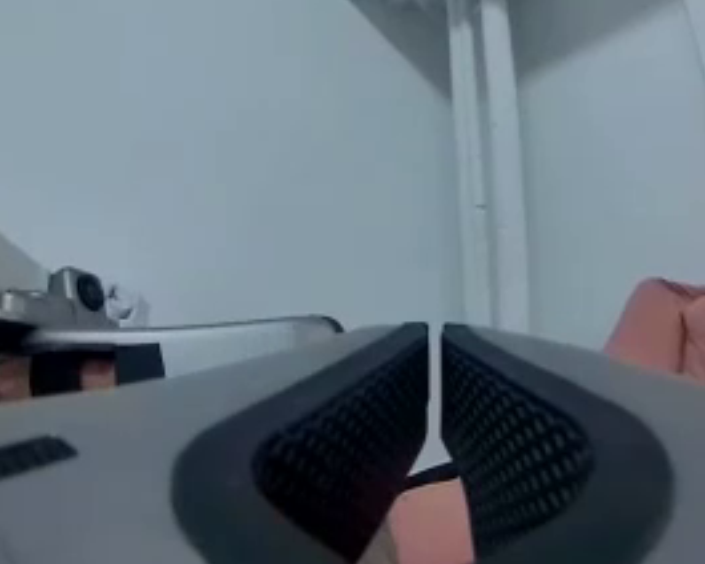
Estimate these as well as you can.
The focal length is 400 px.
camera-to-point at [653, 168] distance (millimetres)	771
the point at [208, 176] distance from viewpoint (millimetres)	1169
distant one of the point at [363, 155], the point at [498, 232]	point at [363, 155]
measured distance the point at [363, 155] to the point at [440, 224] (millimetres)	399
the point at [440, 224] observed depth (millimetres)	1487
